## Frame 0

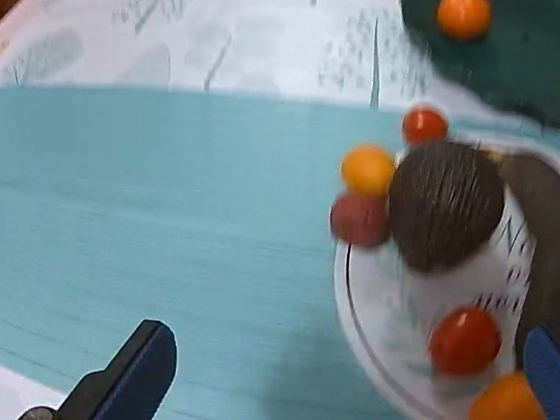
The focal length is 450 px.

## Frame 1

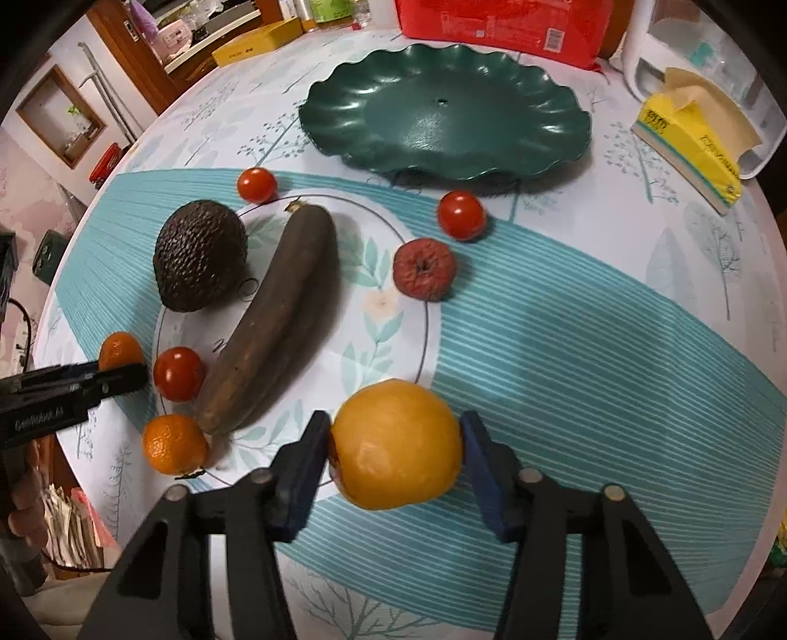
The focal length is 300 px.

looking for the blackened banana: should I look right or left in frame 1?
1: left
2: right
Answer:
1
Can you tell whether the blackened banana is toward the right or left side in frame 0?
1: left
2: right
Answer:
2
